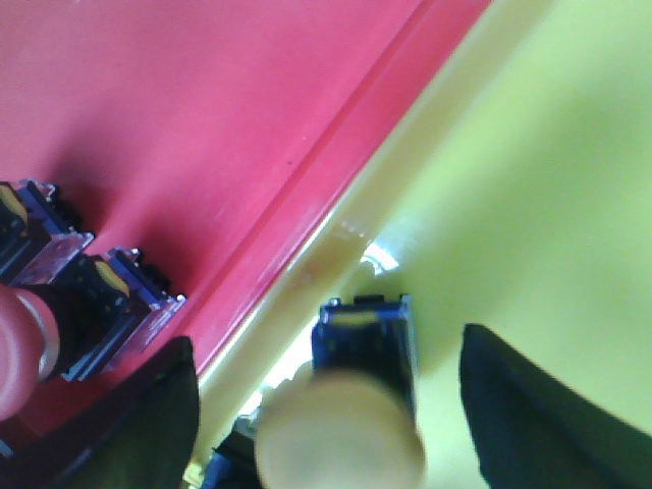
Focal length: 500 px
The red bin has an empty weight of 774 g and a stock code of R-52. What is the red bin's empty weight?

774 g

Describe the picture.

A close-up shows dark gripper fingers over a yellow-green surface beside a red one, with small dark blue and black parts, some with round pink or cream ends, lying on both.

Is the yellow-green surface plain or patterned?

It is plain and smooth, with a bright shiny reflection on it.

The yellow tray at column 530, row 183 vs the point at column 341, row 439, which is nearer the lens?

Comparing the yellow tray at column 530, row 183 with the point at column 341, row 439, the nearer to the camera is the point at column 341, row 439.

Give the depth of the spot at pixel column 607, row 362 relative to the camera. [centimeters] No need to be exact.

From the lens, the spot at pixel column 607, row 362 is about 16 centimeters away.

